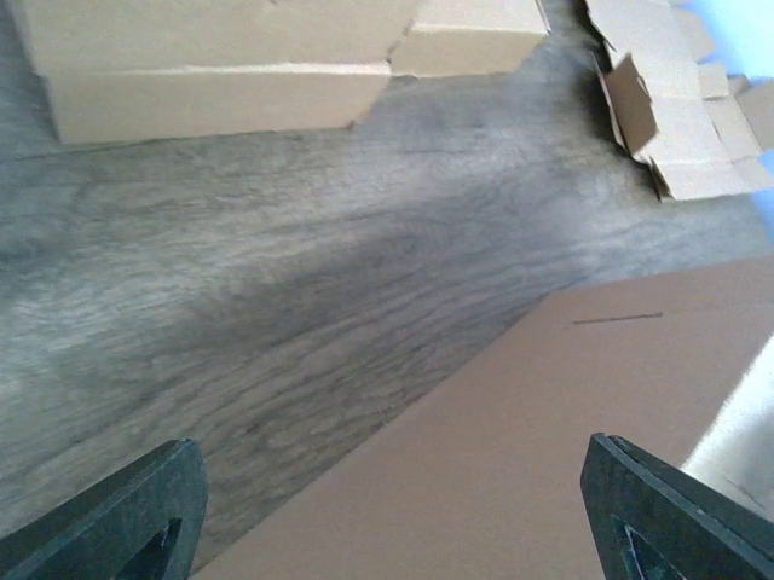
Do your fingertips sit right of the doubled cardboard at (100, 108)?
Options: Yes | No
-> Yes
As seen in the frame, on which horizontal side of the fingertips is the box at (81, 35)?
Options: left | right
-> left
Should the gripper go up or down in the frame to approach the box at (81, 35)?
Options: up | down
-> up
